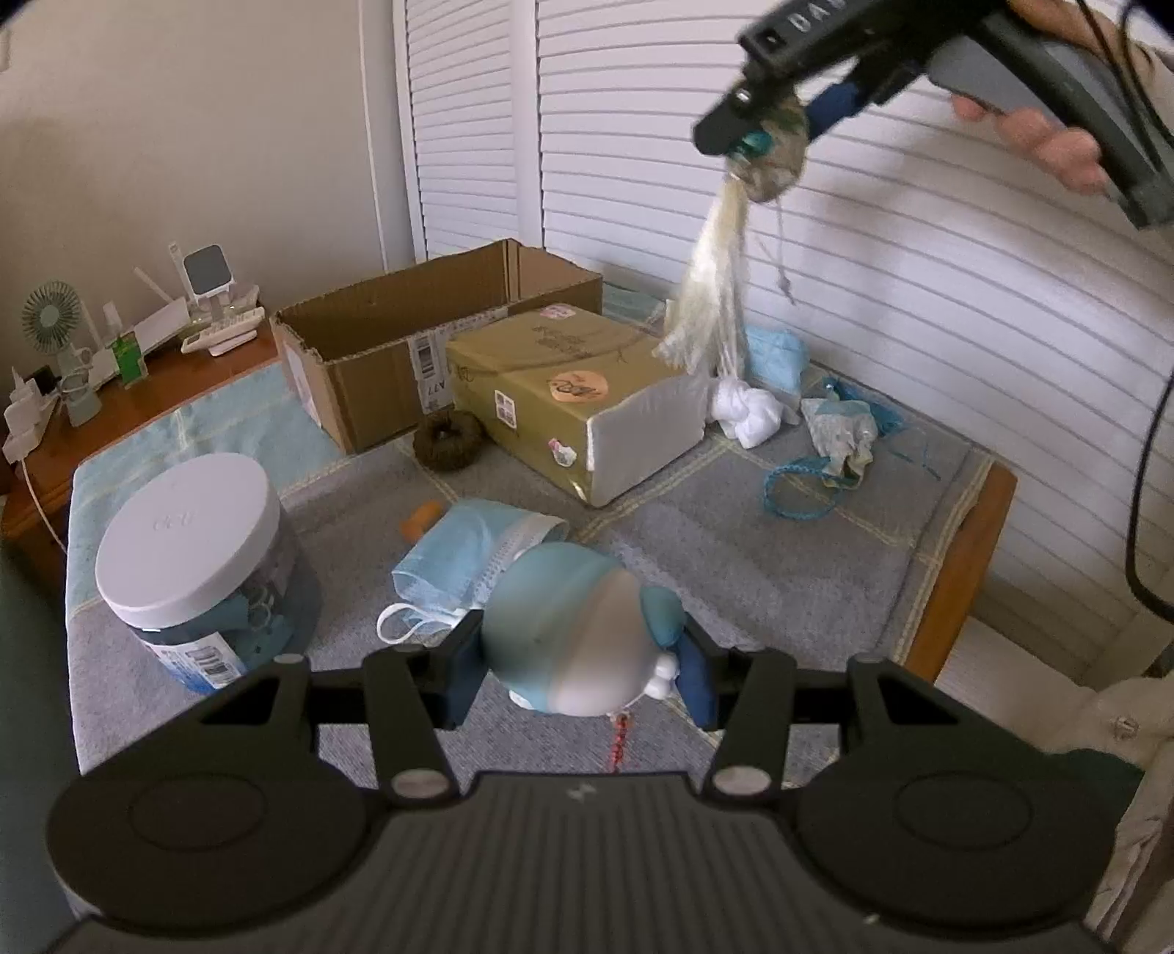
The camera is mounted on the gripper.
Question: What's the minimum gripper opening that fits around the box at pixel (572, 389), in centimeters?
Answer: 14.4 centimeters

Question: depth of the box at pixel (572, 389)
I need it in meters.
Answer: 0.272 meters

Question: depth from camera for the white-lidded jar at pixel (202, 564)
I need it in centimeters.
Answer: 17.3 centimeters

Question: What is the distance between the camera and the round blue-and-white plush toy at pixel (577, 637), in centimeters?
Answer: 12.4 centimeters

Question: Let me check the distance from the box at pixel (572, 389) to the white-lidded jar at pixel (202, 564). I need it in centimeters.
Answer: 19.1 centimeters

